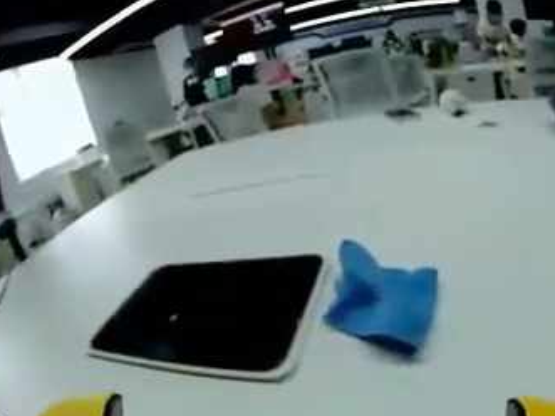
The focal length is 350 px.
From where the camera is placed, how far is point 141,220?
707 mm

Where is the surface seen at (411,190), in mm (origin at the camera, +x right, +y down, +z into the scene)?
(186, -27, 471)

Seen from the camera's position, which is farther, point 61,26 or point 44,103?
point 44,103

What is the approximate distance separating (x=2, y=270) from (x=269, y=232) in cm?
126.9

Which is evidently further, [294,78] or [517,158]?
[294,78]

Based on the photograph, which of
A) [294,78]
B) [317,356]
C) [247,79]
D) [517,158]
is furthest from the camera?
[294,78]

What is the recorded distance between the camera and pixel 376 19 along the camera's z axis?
529.6cm

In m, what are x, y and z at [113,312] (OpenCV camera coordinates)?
(-0.198, 0.120, 0.379)

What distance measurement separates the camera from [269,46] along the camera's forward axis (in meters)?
2.96

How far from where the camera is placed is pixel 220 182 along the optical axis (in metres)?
0.80

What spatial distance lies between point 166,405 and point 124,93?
6.71 metres

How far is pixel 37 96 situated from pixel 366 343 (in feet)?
19.81

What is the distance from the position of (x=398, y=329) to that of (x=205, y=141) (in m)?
4.31

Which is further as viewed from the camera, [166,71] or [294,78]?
[166,71]

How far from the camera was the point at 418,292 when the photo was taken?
9.88 inches

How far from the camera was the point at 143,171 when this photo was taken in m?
3.66

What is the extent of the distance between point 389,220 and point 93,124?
608.5 centimetres

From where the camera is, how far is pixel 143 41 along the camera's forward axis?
600.6 centimetres

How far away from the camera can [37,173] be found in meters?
4.45

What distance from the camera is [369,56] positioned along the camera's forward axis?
173.7cm

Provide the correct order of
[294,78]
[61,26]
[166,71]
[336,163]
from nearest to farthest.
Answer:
[336,163] < [294,78] < [61,26] < [166,71]

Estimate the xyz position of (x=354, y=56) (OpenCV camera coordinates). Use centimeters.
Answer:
(40.7, -83.7, 178.7)

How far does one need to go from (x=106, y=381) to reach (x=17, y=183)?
536.3cm
